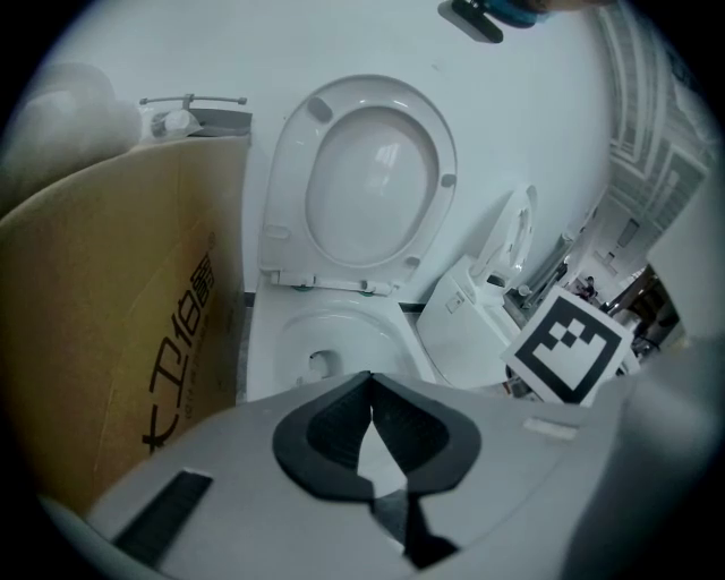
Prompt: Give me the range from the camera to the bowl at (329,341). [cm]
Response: About 47.2 cm.

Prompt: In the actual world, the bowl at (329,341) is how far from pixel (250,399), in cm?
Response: About 29.2 cm.

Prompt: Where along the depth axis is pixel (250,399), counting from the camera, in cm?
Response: About 18.5 cm.

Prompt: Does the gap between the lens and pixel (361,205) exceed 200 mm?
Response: Yep.

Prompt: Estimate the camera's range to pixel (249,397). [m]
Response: About 0.187 m.

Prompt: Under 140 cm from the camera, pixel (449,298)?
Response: Yep.

